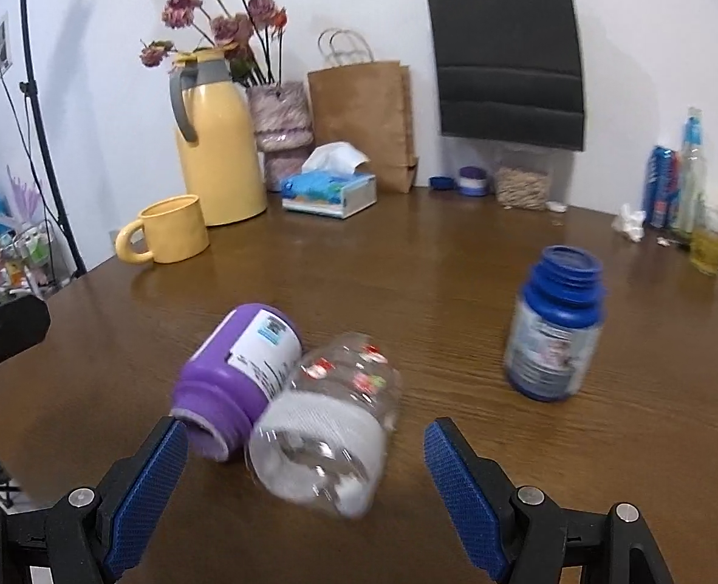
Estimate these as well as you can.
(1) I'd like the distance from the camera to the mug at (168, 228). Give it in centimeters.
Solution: Around 46.1 cm
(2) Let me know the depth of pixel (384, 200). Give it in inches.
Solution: Around 26.4 in
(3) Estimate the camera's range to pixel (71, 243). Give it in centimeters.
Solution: Around 79.8 cm
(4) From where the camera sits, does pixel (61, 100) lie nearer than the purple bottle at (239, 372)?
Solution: No
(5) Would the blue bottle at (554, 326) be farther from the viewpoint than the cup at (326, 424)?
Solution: Yes
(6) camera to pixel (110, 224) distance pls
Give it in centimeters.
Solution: Around 120.9 cm
